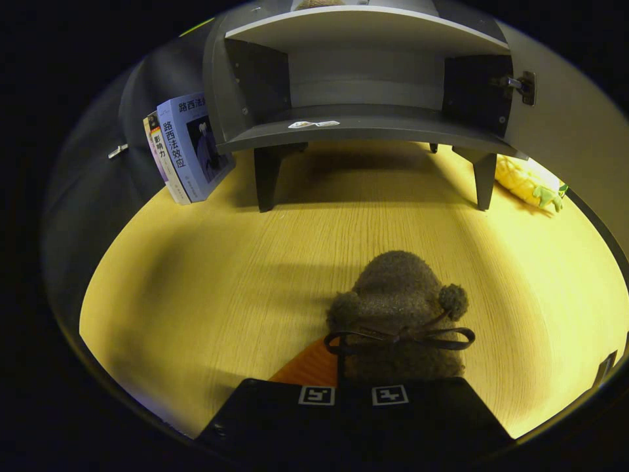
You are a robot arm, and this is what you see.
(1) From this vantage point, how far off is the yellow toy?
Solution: 20.8 cm
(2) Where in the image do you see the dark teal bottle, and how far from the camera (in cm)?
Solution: not in frame
